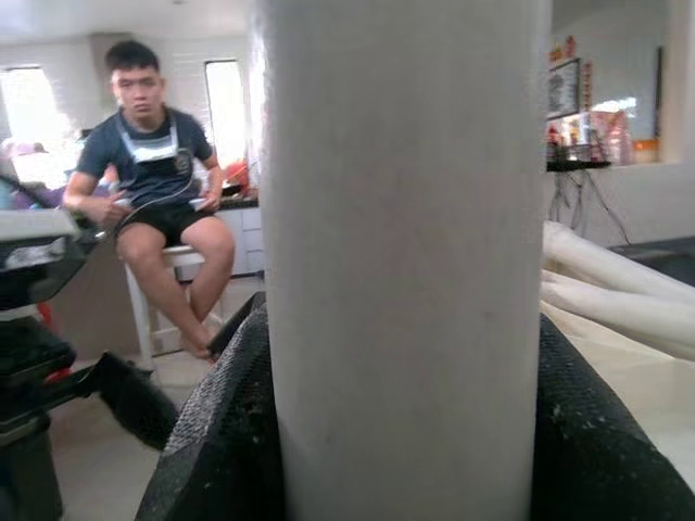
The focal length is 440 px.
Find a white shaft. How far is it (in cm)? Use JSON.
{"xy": [402, 107], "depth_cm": 5.2}
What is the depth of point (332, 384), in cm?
5.5
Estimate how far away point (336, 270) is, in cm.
5.4
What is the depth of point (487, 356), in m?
0.054
